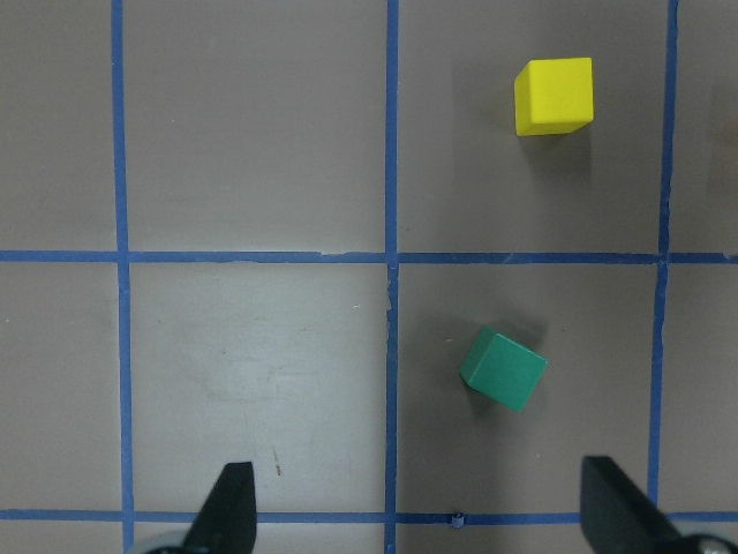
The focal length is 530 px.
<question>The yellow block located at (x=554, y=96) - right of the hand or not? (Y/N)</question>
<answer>Y.</answer>
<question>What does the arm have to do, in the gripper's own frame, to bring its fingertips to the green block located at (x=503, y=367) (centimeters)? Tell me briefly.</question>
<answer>Move 9.1 centimeters right, 4.4 centimeters down and 26.6 centimeters forward.</answer>
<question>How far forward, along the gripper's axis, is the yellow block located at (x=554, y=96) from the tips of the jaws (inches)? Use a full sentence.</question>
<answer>In the pointing direction, the distance still to close between the jaws and the yellow block located at (x=554, y=96) is 11.0 inches.</answer>
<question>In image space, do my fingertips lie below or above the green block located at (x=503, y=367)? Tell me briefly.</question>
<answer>In the image, the fingertips are below the green block located at (x=503, y=367).</answer>
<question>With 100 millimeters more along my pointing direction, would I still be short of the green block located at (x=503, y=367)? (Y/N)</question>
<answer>Y.</answer>
